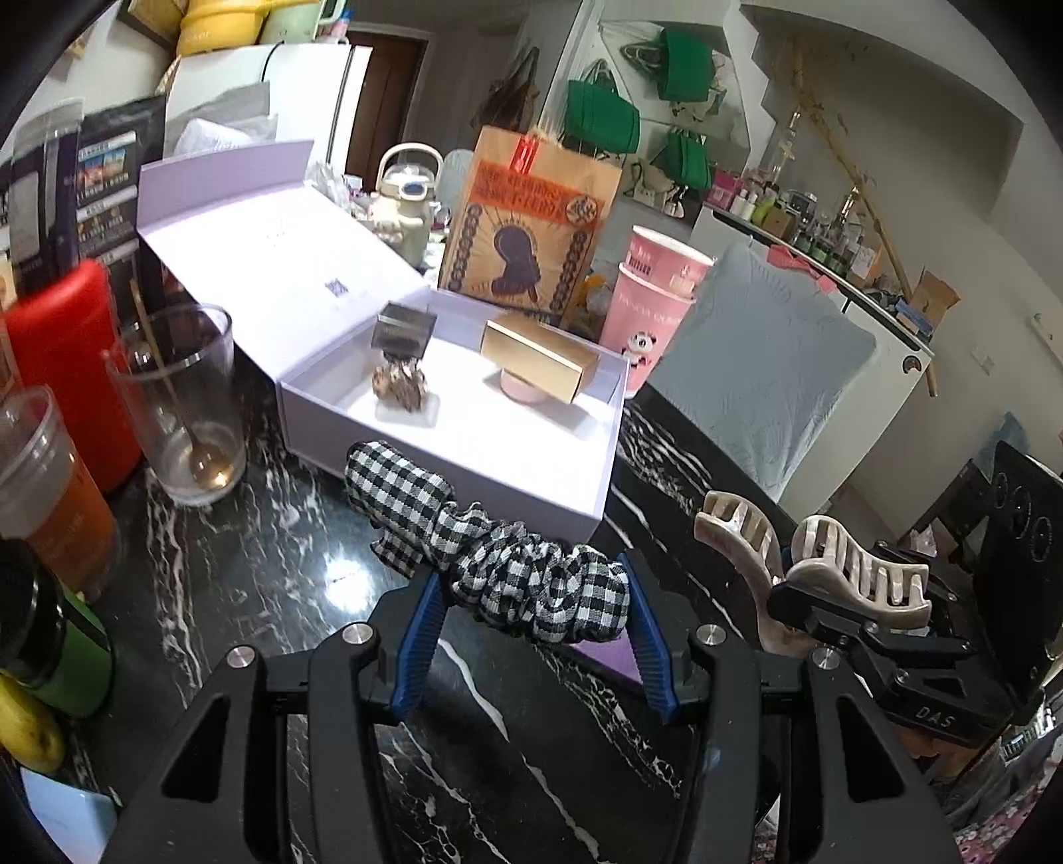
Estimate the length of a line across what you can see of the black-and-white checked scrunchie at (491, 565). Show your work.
True size ≈ 2.5 cm
Edges: (455, 603), (497, 519)
Apparent size = √((497 - 455)² + (603 - 519)²) = 94 px
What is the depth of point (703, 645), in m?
0.072
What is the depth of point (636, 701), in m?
0.200
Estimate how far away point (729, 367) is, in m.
0.853
